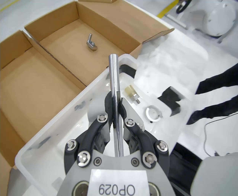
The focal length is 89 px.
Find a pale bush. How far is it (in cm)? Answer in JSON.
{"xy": [132, 93], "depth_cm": 26.0}
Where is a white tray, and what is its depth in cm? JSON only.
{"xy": [56, 118], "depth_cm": 15.5}
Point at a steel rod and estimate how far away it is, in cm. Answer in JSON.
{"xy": [114, 77], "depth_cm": 12.4}
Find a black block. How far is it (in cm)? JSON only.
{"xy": [171, 104], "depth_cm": 22.2}
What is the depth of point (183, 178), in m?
0.515
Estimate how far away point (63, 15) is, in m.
0.312
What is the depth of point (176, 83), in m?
0.315
